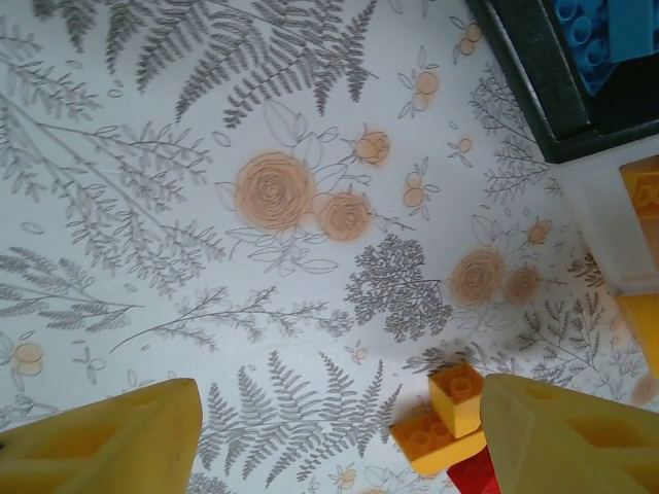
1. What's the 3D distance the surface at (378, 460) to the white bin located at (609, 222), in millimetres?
Around 220mm.
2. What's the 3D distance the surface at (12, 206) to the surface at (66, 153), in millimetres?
Around 32mm.
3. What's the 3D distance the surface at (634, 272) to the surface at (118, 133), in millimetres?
Around 307mm.
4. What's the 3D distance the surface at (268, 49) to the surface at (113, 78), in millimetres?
Around 67mm.
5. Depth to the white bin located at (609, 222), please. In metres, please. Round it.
Around 0.24m.
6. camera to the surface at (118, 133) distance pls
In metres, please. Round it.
Around 0.17m.
